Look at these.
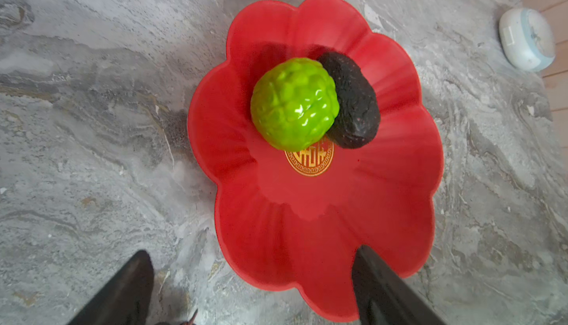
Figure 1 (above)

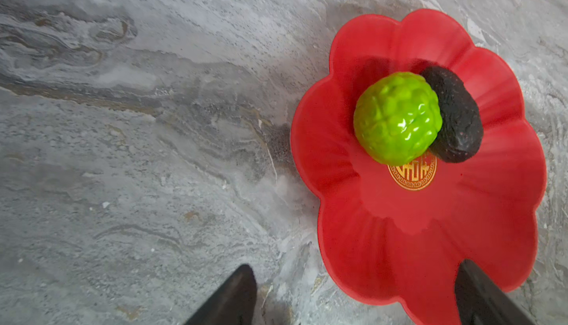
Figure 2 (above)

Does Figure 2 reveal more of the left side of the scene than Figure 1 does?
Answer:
Yes
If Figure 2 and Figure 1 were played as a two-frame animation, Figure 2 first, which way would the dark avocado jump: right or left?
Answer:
Left
